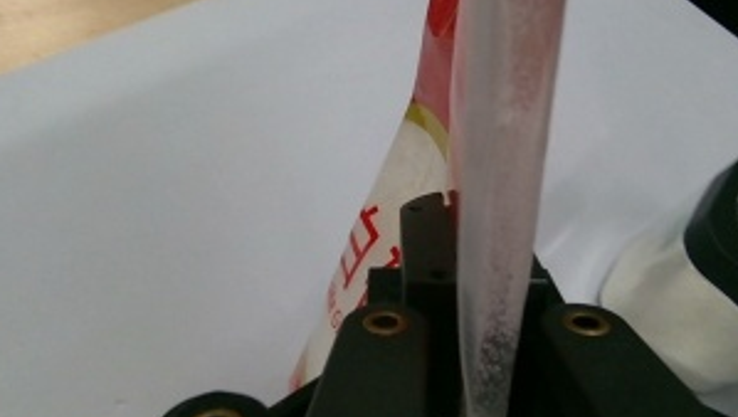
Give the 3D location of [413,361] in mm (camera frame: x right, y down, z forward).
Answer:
(6, 20, 67)

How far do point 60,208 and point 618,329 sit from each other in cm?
23.2

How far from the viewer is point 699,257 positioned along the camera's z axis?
20.5 centimetres

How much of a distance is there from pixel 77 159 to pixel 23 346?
8.7cm

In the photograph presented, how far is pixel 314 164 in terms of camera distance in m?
0.276

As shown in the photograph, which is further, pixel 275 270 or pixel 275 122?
pixel 275 122

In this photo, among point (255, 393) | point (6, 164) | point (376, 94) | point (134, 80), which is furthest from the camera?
point (376, 94)

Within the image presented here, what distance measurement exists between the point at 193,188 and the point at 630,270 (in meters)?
0.211

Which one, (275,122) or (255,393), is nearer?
(255,393)

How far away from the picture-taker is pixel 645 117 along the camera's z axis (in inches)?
14.07

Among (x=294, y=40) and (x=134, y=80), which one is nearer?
(x=134, y=80)

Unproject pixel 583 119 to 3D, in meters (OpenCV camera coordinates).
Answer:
(0.139, -0.058, 0.342)

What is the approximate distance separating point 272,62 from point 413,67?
8.5 centimetres

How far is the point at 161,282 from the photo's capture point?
226 mm

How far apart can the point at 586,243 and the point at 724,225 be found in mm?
89

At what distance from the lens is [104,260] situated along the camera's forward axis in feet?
0.742

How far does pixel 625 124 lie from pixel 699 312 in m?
0.167

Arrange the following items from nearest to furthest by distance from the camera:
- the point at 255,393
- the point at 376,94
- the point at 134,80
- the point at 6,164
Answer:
1. the point at 255,393
2. the point at 6,164
3. the point at 134,80
4. the point at 376,94

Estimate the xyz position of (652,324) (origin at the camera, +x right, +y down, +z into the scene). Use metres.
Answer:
(0.132, 0.054, 0.240)

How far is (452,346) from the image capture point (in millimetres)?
82

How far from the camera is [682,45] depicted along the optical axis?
41.1 cm

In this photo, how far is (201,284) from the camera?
0.229 metres

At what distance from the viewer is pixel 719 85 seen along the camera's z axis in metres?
0.396
